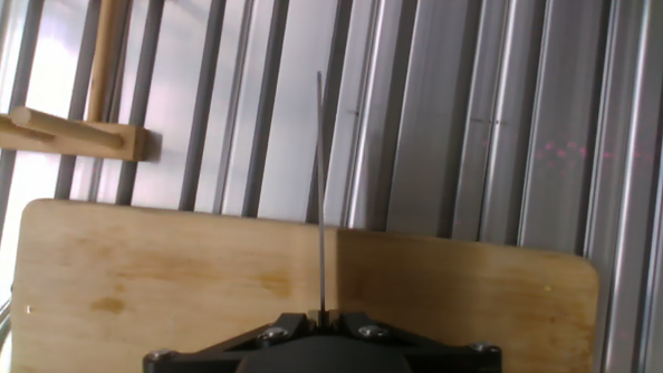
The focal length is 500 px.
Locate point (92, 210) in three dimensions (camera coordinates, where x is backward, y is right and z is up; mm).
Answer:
(-300, -142, -14)

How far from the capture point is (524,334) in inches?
11.19

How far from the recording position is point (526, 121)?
0.306m

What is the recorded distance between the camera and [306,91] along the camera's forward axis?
1.029ft

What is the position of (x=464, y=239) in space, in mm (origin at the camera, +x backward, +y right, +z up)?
(-302, 80, -32)

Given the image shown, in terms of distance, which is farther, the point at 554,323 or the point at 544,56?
the point at 544,56

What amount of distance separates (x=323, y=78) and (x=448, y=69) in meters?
0.077

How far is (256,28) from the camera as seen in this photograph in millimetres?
318

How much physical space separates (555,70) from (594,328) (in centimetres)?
15.2

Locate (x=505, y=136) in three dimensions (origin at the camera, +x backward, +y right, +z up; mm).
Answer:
(-306, 105, 30)

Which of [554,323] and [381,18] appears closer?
[554,323]

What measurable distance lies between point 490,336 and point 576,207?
0.093 meters

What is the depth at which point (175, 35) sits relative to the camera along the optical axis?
0.320m

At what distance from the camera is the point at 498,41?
0.309 meters

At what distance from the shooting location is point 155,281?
29.6 centimetres

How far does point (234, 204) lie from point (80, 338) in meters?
0.117

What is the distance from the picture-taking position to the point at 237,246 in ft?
0.968

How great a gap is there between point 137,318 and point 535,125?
10.29 inches

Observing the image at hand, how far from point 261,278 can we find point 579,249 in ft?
0.615

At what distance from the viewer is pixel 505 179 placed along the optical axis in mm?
304
